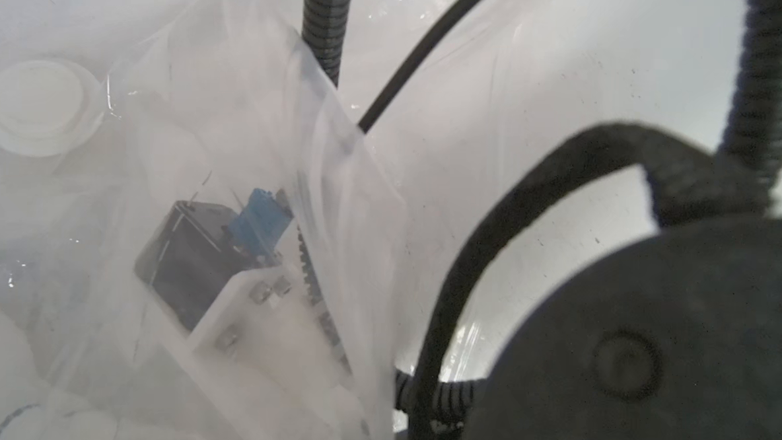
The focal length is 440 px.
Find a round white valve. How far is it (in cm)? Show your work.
Position in the image: (39, 107)
Opposite edges: (34, 59), (46, 156)
Apparent size = sqrt((46 - 34)^2 + (156 - 59)^2) = 98 px
Real size ≈ 5.1 cm
Depth = focal length * real size / apparent size = 440 * 5.1 / 98 = 22.9 cm
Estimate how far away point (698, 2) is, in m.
0.361
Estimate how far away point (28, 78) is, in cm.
23.3
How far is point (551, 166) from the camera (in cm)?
7.6
